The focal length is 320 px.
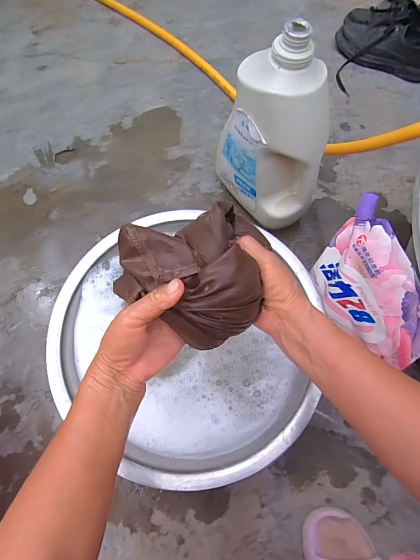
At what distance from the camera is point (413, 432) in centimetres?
23.3

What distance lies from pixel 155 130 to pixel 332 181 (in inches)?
17.18

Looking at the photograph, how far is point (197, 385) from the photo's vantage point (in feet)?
1.561

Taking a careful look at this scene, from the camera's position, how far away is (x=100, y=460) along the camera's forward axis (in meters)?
0.250

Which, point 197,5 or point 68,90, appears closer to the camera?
point 68,90

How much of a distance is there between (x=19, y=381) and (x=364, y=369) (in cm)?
54.2

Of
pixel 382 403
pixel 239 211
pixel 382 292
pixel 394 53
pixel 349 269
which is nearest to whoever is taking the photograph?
pixel 382 403

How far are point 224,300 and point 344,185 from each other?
573 millimetres

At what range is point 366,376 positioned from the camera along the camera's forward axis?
260 millimetres

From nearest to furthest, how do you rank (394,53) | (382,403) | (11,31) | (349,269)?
(382,403), (349,269), (394,53), (11,31)

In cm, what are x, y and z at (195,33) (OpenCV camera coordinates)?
(-4.3, -71.1, 91.6)

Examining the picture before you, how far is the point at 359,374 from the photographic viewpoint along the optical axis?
0.860 feet

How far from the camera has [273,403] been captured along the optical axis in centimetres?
46.1

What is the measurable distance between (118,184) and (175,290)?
0.527 metres

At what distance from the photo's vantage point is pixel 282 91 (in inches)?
17.13

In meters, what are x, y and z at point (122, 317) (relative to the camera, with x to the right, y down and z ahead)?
(-0.074, 0.032, 0.269)

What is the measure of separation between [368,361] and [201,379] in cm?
27.2

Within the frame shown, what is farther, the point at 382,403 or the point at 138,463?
the point at 138,463

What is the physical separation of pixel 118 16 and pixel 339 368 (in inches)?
44.60

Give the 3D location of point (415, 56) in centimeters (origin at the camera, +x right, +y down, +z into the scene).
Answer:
(51.5, -56.1, 79.5)

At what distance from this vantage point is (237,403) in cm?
46.8

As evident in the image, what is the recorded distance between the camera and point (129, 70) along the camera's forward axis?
0.845 metres

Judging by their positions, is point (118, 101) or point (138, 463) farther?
point (118, 101)
